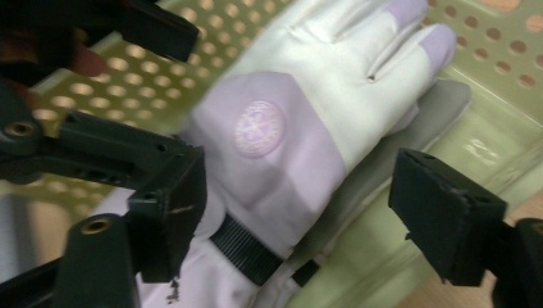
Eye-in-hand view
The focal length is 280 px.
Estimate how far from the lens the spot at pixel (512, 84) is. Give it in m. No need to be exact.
Looks like 0.17 meters.

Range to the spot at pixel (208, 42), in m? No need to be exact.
The camera is 0.22 meters from the spot at pixel (208, 42).

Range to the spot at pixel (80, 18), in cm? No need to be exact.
The spot at pixel (80, 18) sits about 12 centimeters away.

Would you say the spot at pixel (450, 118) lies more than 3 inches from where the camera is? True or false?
True

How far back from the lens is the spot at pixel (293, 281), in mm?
About 159 millimeters.

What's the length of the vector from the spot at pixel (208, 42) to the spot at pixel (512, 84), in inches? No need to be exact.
About 8 inches.

